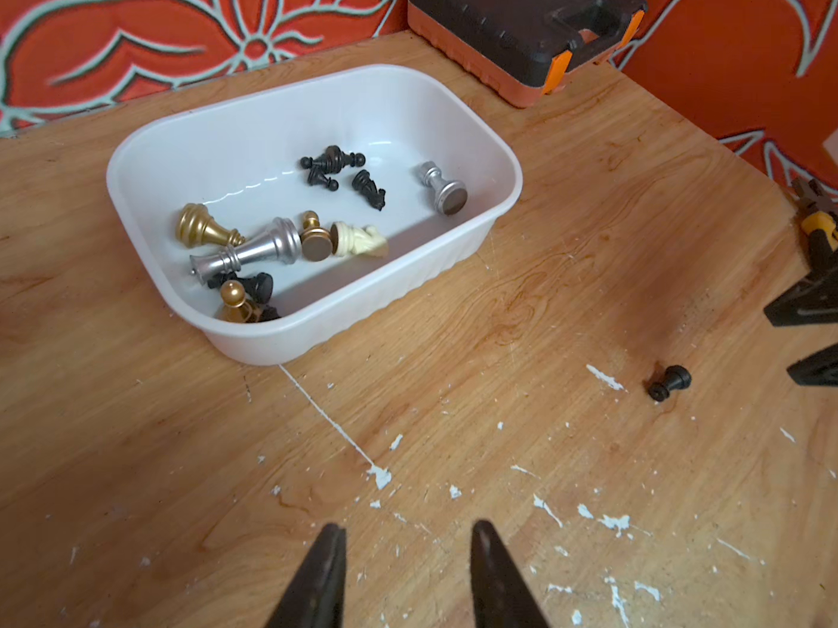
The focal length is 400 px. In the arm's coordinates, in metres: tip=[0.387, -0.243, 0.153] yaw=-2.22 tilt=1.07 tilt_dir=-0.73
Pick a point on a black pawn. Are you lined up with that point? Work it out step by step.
Black pawn: at (675, 381)
Going straight down, the gripper lands at: (364, 574)
Error right in the picture ≈ 0.213 m
Error up in the picture ≈ 0.110 m
Picture right, in the arm's axes = (cos(yaw), sin(yaw)) = (cos(-2.22), sin(-2.22)) = (-0.605, -0.797)
Picture up, in the arm's axes = (-sin(yaw), cos(yaw)) = (0.797, -0.605)
Move = error right · picture right + error up · picture up = 0.213 · (-0.605, -0.797) + 0.110 · (0.797, -0.605) = (-0.041, -0.236) m
Goal = tip + move = (0.387, -0.243) + (-0.041, -0.236) = (0.346, -0.479) m
Length of the move = √((-0.041)² + (-0.236)²) = 0.240 m
Lined up (within 0.02 m)? 0.240 ≥ 0.02, so no
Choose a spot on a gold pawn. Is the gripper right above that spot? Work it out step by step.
Gold pawn: at (197, 230)
Going straight down, the gripper lands at: (364, 574)
Error right in the picture ≈ -0.124 m
Error up in the picture ≈ 0.181 m
Picture right, in the arm's axes = (cos(yaw), sin(yaw)) = (cos(-2.22), sin(-2.22)) = (-0.605, -0.797)
Picture up, in the arm's axes = (-sin(yaw), cos(yaw)) = (0.797, -0.605)
Move = error right · picture right + error up · picture up = -0.124 · (-0.605, -0.797) + 0.181 · (0.797, -0.605) = (0.219, -0.011) m
Goal = tip + move = (0.387, -0.243) + (0.219, -0.011) = (0.606, -0.254) m
Length of the move = √(0.219² + (-0.011)²) = 0.219 m
Lined up (within 0.02 m)? 0.219 ≥ 0.02, so no
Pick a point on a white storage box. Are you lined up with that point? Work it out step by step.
White storage box: at (217, 155)
Going straight down, the gripper lands at: (364, 574)
Error right in the picture ≈ -0.121 m
Error up in the picture ≈ 0.234 m
Picture right, in the arm's axes = (cos(yaw), sin(yaw)) = (cos(-2.22), sin(-2.22)) = (-0.605, -0.797)
Picture up, in the arm's axes = (-sin(yaw), cos(yaw)) = (0.797, -0.605)
Move = error right · picture right + error up · picture up = -0.121 · (-0.605, -0.797) + 0.234 · (0.797, -0.605) = (0.260, -0.045) m
Goal = tip + move = (0.387, -0.243) + (0.260, -0.045) = (0.647, -0.288) m
Length of the move = √(0.260² + (-0.045)²) = 0.264 m
Lined up (within 0.02 m)? 0.264 ≥ 0.02, so no
